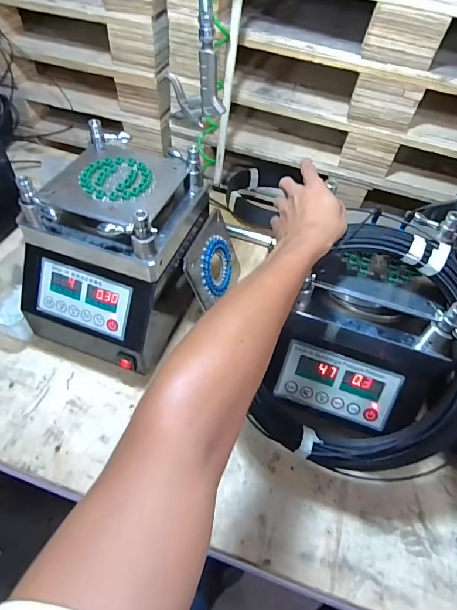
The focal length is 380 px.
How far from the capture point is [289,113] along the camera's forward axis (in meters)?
0.895

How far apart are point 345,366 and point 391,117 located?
64.0cm

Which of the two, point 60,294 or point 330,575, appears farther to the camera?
point 60,294

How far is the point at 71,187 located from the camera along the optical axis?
545 millimetres

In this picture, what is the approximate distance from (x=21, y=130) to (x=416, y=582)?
1.434 meters

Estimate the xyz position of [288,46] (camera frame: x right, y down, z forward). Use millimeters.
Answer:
(131, -562, 803)

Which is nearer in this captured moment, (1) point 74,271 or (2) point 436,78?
(1) point 74,271

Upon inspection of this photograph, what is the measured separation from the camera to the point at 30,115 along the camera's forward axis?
3.875ft

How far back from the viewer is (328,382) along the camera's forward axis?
1.718 feet

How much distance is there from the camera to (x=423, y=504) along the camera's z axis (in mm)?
577

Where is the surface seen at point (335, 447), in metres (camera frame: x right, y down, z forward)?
(0.139, 0.183, 0.495)

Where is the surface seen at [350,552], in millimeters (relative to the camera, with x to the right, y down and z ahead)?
(168, 341, 534)

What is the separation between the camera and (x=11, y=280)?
2.556 feet

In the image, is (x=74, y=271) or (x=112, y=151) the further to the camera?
(x=112, y=151)

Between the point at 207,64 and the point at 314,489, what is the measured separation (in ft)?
2.117

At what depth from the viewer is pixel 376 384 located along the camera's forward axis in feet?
1.670

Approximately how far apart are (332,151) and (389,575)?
2.994 ft

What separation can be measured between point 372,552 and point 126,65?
1158 millimetres

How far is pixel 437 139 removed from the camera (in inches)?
33.38

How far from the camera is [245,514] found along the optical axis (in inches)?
21.97

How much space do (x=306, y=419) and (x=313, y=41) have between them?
77.8 centimetres

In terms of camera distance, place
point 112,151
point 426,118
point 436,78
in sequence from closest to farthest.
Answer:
point 112,151 → point 436,78 → point 426,118

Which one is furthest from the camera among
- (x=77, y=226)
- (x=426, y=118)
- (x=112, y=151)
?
(x=426, y=118)
